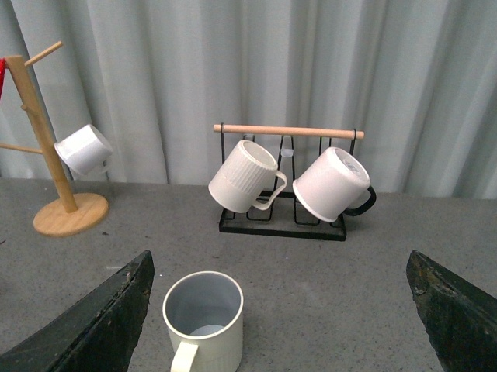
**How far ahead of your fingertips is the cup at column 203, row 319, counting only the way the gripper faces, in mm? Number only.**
177

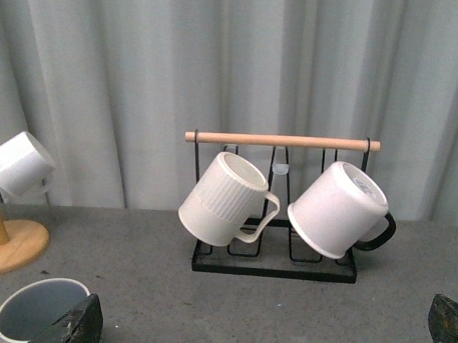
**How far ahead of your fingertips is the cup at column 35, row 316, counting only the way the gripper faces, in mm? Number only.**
209

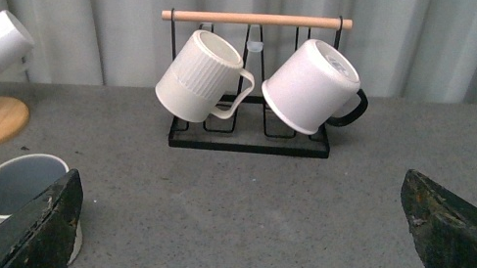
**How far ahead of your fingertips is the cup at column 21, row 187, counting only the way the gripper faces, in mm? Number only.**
213

